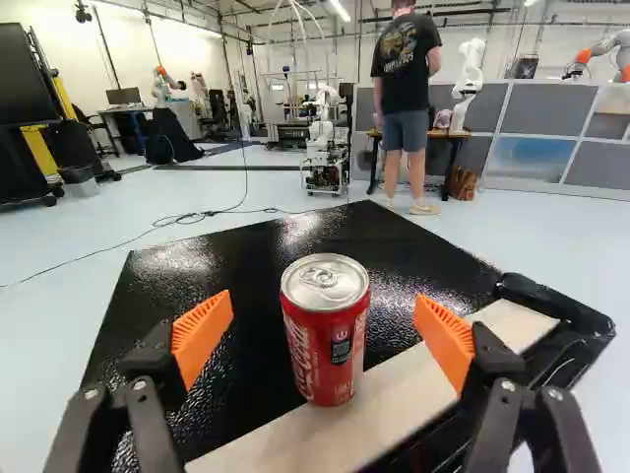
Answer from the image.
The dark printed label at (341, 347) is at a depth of 139 mm.
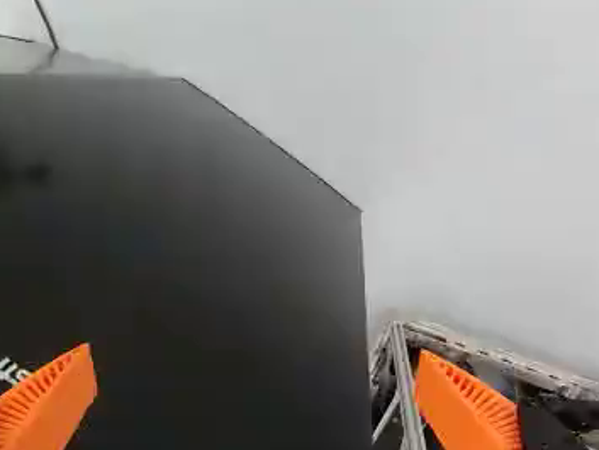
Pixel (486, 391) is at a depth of 151 mm.
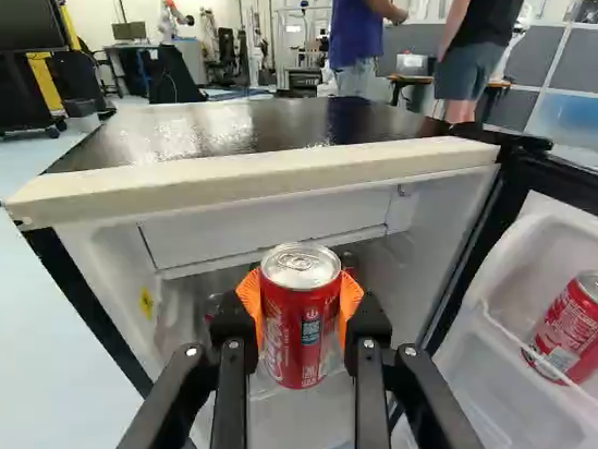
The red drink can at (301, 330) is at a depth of 157 mm.
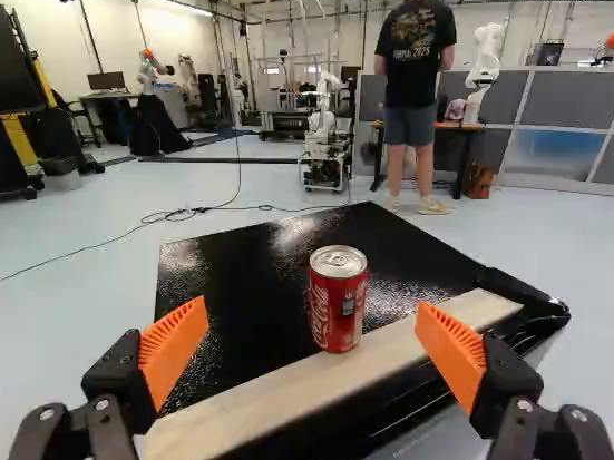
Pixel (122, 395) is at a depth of 105 mm.
